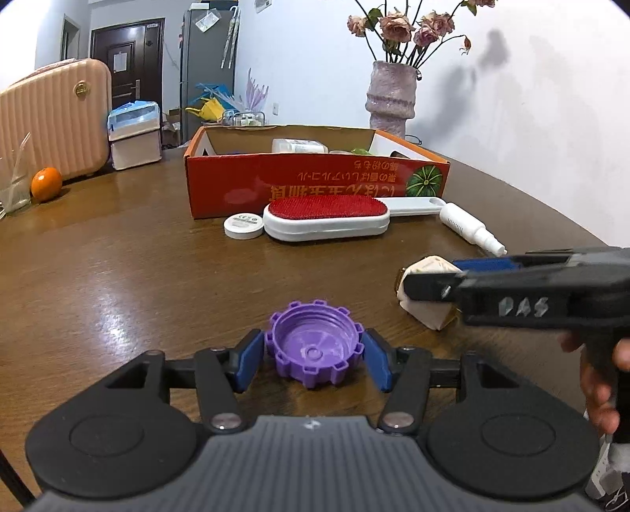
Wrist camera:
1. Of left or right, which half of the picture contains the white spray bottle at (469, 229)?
Right.
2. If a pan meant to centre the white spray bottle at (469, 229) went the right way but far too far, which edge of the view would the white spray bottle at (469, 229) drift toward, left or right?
Left.
